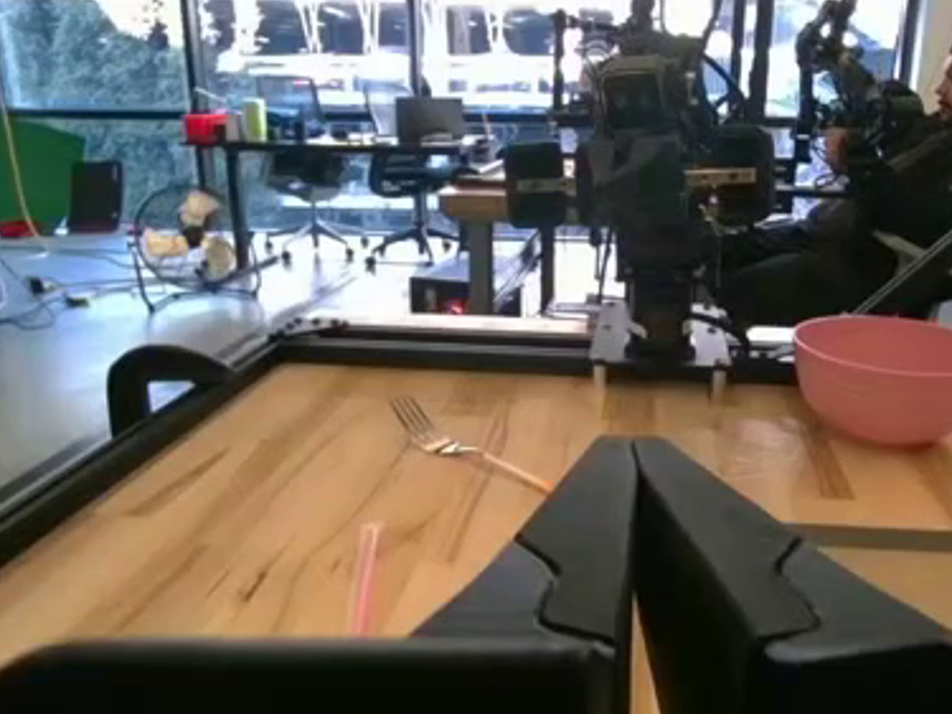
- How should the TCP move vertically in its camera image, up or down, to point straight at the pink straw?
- down
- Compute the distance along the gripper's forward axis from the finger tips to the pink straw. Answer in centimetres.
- approx. 33.9 cm
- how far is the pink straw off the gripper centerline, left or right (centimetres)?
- left 12.4 cm
